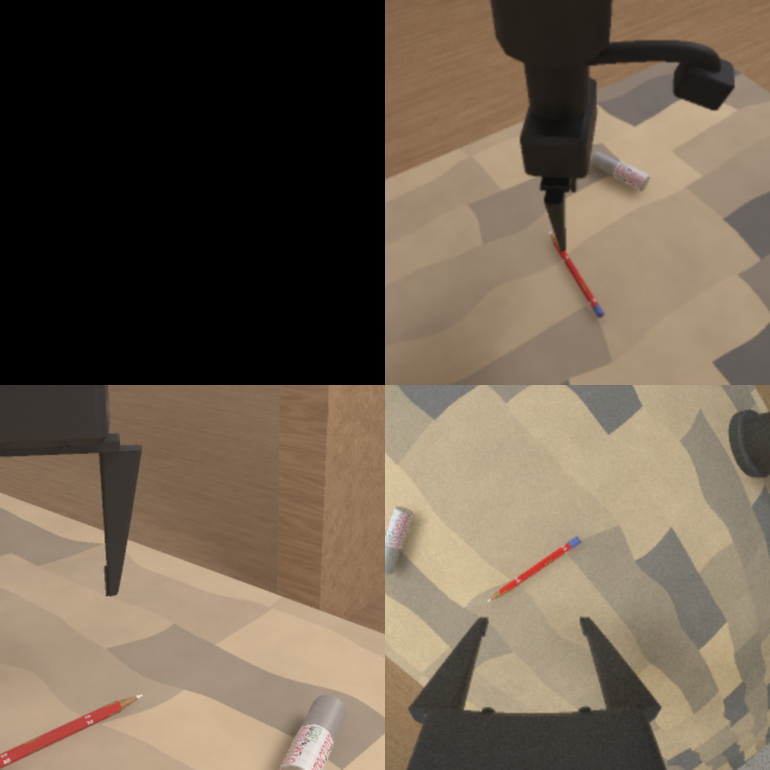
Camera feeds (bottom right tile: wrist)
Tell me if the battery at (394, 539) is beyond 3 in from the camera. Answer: yes
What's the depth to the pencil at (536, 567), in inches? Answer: About 9.3 in.
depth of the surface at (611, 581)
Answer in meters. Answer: Roughly 0.265 m from the viewpoint.
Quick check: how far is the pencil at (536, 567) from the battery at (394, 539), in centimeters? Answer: Roughly 14.5 cm in a straight line.
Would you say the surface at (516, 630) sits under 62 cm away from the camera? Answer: yes
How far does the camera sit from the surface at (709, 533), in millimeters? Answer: It's 272 mm away.
